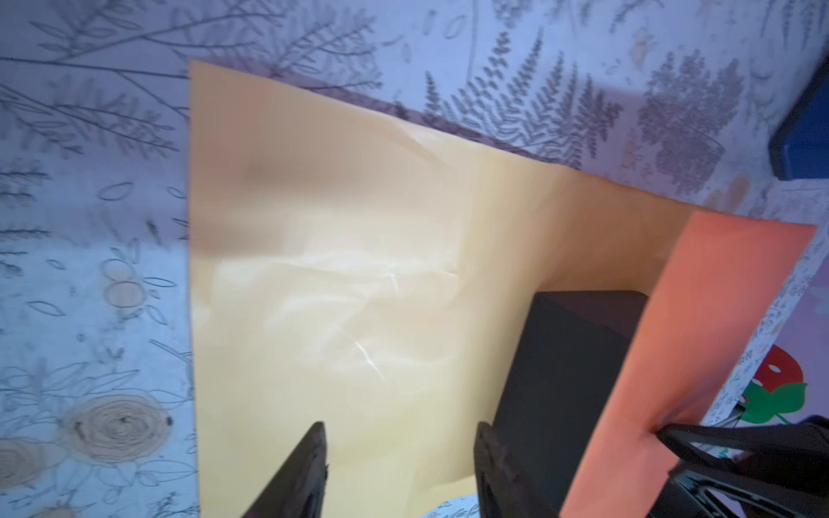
In this image, how far are the gripper's fingertips from the wrapping paper at (378, 245)?
Looks like 85 mm.
